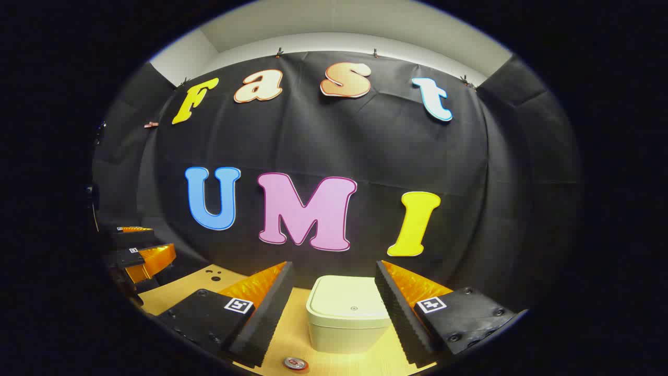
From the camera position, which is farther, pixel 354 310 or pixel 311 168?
pixel 311 168

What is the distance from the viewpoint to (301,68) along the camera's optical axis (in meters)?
0.517

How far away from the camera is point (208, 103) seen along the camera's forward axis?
0.487 metres

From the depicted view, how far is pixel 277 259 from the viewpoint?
24.39 inches

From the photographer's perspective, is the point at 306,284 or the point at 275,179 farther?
the point at 306,284

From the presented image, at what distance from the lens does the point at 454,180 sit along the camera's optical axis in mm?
535

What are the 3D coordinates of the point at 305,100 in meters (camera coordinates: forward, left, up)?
(0.532, 0.109, 0.395)

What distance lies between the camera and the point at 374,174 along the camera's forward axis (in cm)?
54.6

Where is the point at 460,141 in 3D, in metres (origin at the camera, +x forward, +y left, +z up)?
(0.519, -0.525, 0.244)

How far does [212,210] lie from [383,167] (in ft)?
2.332

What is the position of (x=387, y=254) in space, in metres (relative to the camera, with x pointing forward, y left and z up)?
(0.586, -0.205, -0.266)

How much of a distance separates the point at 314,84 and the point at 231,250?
872mm

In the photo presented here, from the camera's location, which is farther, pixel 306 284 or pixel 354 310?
pixel 306 284

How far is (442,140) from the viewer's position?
0.525 meters

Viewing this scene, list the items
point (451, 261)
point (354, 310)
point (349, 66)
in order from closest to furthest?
point (354, 310) < point (349, 66) < point (451, 261)

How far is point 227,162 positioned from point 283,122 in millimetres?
280

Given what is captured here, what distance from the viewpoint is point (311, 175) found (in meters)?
0.553

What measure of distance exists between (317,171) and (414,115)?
44.1cm

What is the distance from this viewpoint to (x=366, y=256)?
0.594 meters

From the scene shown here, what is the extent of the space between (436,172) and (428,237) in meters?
0.286

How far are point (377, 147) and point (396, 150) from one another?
7.0cm

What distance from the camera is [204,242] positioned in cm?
61.7

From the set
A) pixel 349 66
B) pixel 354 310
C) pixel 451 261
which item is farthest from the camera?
pixel 451 261
